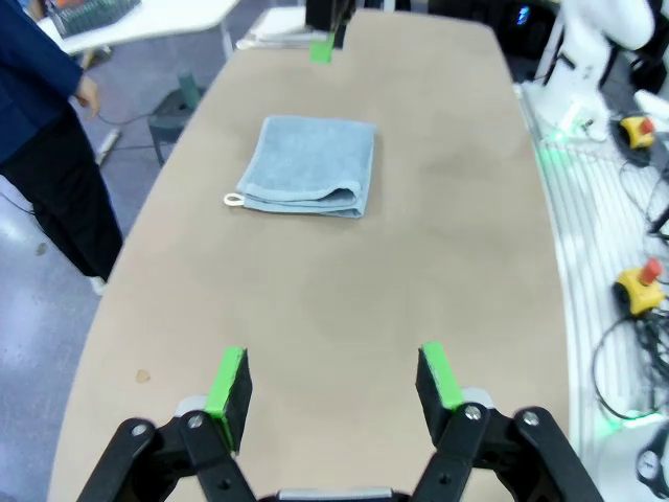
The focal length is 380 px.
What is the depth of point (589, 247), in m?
0.625
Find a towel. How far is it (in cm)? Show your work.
Position in the image: (309, 166)
Endpoints: (251, 161), (370, 170)
Size in pixels = sqrt((370 - 251)^2 + (170 - 161)^2) = 119 px
Physical size ≈ 17.9 cm
Depth = focal length * physical size / size in pixels = 380 * 17.9 / 119 = 57.2 cm
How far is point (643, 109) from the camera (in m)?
0.806
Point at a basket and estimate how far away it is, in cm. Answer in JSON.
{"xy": [82, 16], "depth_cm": 92.0}
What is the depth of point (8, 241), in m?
1.598
